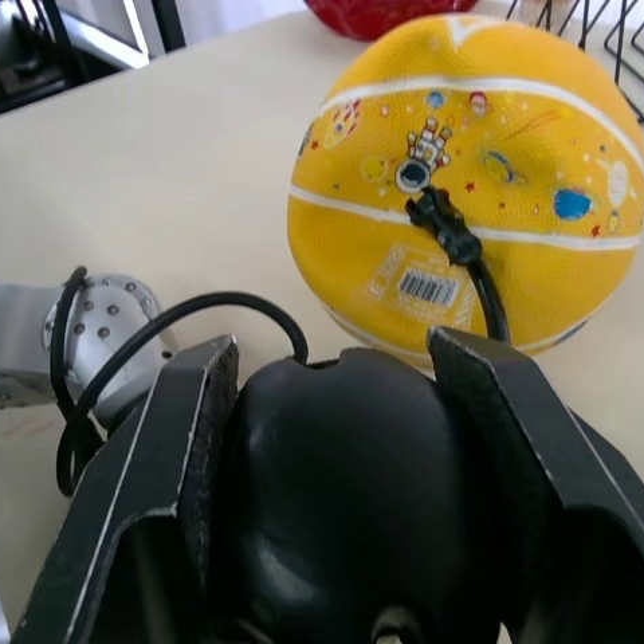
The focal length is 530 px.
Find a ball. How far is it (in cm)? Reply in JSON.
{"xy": [486, 110], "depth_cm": 19.9}
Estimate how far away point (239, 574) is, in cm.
6.4
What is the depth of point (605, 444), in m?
0.062
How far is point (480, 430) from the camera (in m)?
0.073
